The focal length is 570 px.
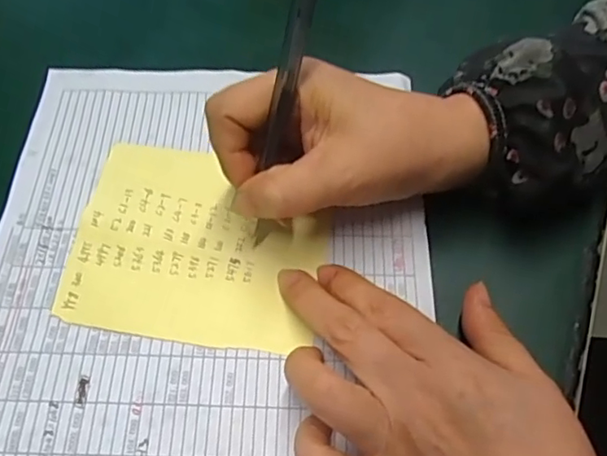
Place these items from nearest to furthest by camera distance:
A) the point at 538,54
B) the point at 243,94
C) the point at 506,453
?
the point at 506,453 → the point at 243,94 → the point at 538,54

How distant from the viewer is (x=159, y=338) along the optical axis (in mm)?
251

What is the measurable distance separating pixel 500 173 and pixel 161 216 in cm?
15.9

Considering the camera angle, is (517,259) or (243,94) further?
(517,259)

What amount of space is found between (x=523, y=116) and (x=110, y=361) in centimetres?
20.4

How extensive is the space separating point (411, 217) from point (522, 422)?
11.1cm

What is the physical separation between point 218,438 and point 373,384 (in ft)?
0.227

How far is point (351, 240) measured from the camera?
0.903 ft

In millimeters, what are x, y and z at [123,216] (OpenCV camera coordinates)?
(-87, -6, 276)

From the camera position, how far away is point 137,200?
28.2cm

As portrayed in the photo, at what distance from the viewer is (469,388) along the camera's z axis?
20.4 cm

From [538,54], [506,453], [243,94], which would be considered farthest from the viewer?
[538,54]

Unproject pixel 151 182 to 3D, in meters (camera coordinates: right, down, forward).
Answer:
(-0.076, -0.023, 0.288)

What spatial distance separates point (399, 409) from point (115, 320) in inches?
5.12

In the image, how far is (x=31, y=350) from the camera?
0.818ft

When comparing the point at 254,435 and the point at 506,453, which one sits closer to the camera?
the point at 506,453

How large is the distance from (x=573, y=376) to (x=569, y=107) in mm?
114

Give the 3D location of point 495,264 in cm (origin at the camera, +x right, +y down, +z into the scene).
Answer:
(9.0, 1.7, 26.8)

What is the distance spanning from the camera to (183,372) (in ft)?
0.802

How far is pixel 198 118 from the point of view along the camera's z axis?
0.313 metres

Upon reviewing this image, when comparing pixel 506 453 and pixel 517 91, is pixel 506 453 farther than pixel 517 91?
No

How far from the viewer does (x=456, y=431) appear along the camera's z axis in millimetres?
199

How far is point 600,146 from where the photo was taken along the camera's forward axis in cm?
24.8
